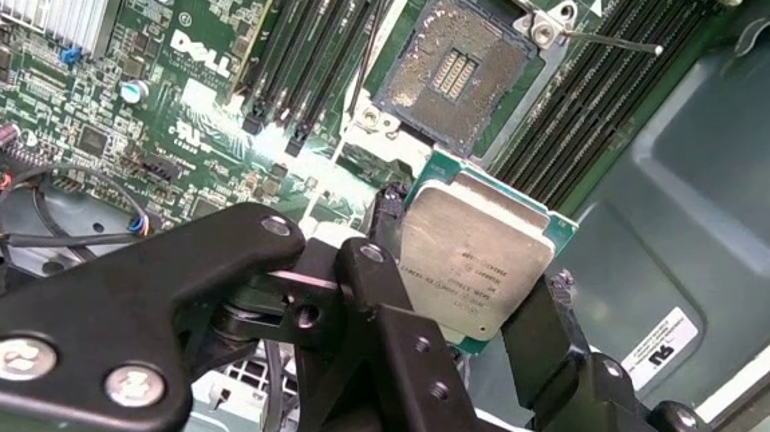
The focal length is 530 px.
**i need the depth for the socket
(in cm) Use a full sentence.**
The socket has a depth from the camera of 23.5 cm.

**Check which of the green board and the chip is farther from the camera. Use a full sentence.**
Of the pair the green board and the chip, the one farther out is the green board.

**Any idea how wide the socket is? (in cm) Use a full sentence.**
The span of the socket from edge to edge is 4.7 cm.

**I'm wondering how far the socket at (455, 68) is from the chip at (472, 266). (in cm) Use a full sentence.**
The estimated distance from the socket to the chip is 12.6 cm.

